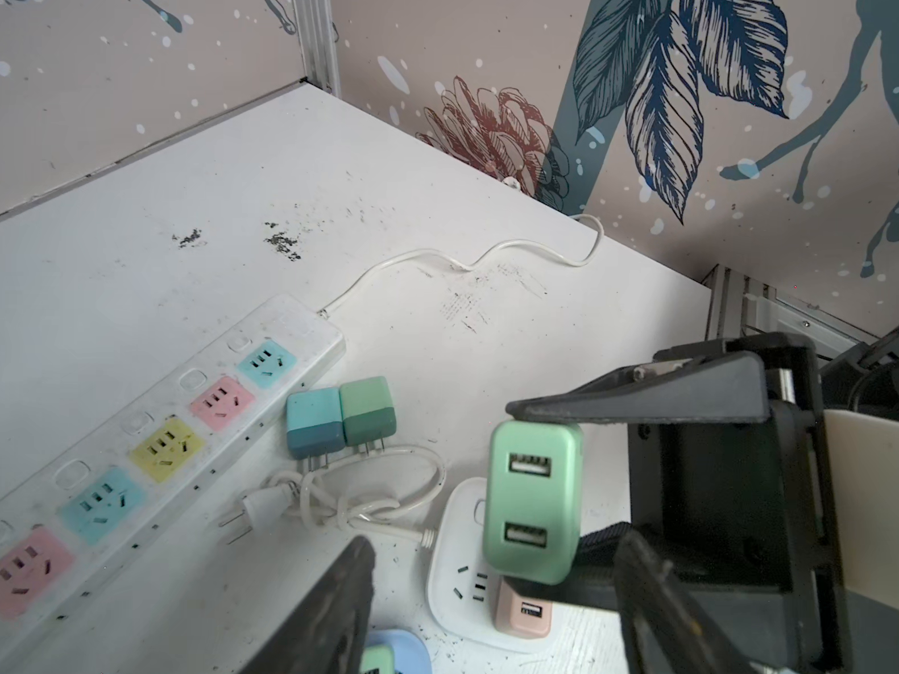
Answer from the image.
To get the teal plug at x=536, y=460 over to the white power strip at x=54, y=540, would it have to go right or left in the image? Left
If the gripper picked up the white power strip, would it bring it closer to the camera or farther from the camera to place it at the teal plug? Closer
